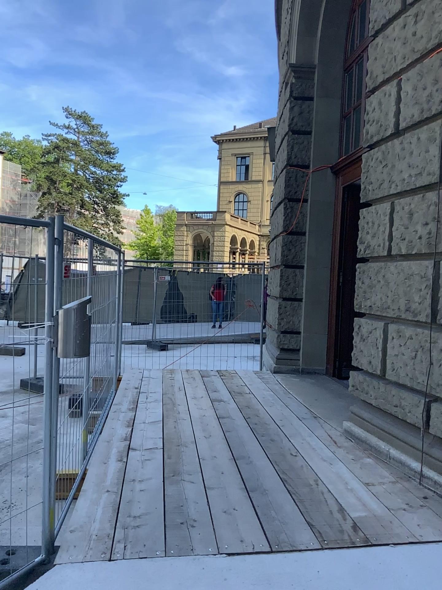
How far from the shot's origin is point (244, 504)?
3.10m

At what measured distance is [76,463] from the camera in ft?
13.2

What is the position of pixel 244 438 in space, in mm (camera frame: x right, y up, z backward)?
(212, -1325, -4348)

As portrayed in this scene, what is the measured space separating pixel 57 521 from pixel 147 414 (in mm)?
2076

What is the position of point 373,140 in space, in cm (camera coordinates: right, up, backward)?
(139, 134, -445)

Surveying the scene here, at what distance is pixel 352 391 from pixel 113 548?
2660 mm

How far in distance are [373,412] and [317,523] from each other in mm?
1567

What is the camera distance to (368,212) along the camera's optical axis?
175 inches

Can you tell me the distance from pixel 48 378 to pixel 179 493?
129 centimetres

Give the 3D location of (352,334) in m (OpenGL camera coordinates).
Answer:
(1.24, -0.43, -4.59)

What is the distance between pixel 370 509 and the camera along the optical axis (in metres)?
3.06

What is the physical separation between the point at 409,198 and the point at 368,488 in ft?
6.97

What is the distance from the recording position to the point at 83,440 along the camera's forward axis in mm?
3785

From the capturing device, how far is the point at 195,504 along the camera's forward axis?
3.08 metres

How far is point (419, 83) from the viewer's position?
12.2 ft

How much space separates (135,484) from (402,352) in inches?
86.4

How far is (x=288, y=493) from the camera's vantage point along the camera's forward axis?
3273mm

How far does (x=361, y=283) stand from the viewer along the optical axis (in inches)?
177
